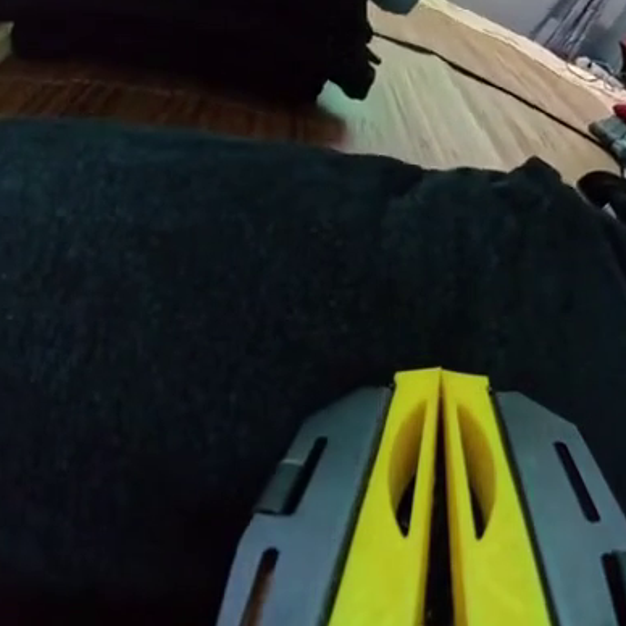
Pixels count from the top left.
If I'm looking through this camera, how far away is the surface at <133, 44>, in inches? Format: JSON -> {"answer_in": 15.3}
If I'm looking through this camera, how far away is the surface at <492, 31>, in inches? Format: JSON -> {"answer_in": 57.5}
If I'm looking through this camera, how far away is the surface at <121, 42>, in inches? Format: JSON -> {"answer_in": 15.2}
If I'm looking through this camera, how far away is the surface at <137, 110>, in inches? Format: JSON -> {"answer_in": 14.3}
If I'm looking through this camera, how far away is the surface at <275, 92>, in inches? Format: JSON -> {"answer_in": 17.3}
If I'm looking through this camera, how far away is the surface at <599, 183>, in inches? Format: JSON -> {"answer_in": 22.6}
